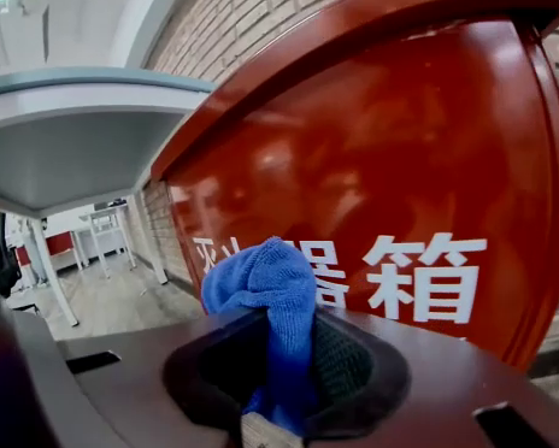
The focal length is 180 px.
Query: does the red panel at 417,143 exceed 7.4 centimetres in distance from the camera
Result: No
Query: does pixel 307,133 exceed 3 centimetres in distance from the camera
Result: Yes
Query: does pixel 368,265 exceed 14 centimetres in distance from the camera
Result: No
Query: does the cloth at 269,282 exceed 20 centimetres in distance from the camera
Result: No
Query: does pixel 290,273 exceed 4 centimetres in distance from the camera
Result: Yes
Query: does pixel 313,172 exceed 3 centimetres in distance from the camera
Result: Yes
